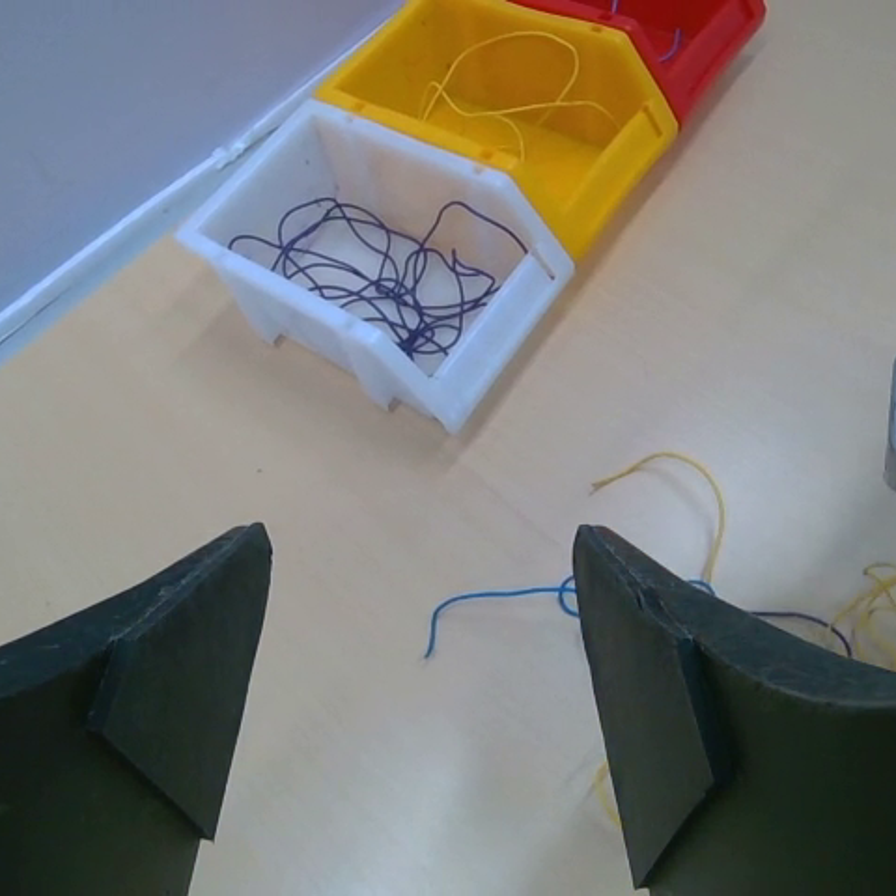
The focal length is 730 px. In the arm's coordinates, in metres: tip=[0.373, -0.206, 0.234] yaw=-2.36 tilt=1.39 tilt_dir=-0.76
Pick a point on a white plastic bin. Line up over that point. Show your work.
White plastic bin: pixel (333, 154)
Going straight down, the gripper lands at: (511, 715)
Offset right in the picture ≈ -0.086 m
Offset up in the picture ≈ 0.312 m
Picture right, in the arm's axes = (cos(yaw), sin(yaw)) = (cos(-2.36), sin(-2.36)) = (-0.710, -0.704)
Picture up, in the arm's axes = (-sin(yaw), cos(yaw)) = (0.704, -0.710)
Move = offset right * picture right + offset up * picture up = -0.086 * (-0.710, -0.704) + 0.312 * (0.704, -0.710) = (0.281, -0.161) m
New position = tip + move = (0.373, -0.206) + (0.281, -0.161) = (0.654, -0.367) m
Length of the move = sqrt(0.281^2 + (-0.161)^2) = 0.324 m
Lined up before the move (within 0.02 m)? 0.324 >= 0.02, so no
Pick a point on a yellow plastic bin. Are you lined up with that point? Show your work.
Yellow plastic bin: pixel (547, 98)
Going straight down, the gripper lands at: (511, 715)
Offset right in the picture ≈ 0.046 m
Offset up in the picture ≈ 0.370 m
Picture right, in the arm's axes = (cos(yaw), sin(yaw)) = (cos(-2.36), sin(-2.36)) = (-0.710, -0.704)
Picture up, in the arm's axes = (-sin(yaw), cos(yaw)) = (0.704, -0.710)
Move = offset right * picture right + offset up * picture up = 0.046 * (-0.710, -0.704) + 0.370 * (0.704, -0.710) = (0.228, -0.295) m
New position = tip + move = (0.373, -0.206) + (0.228, -0.295) = (0.601, -0.501) m
Length of the move = sqrt(0.228^2 + (-0.295)^2) = 0.373 m
Lined up (within 0.02 m)? 0.373 >= 0.02, so no
